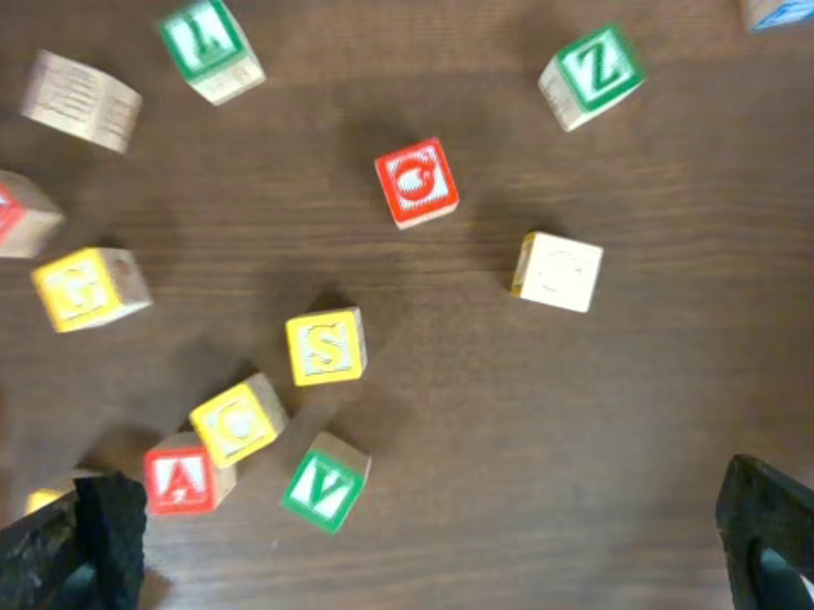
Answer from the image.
Vertical direction in the photo, the red-lettered cube located at <189, 485> to the red-faced cube located at <411, 170>: up.
Sliding the red-faced cube located at <411, 170> over to the yellow-faced cube located at <329, 354> would move it in the image in this vertical direction: down.
From the camera's view, relative to the yellow-faced cube located at <329, 354>, the red-lettered cube located at <189, 485> is on the left.
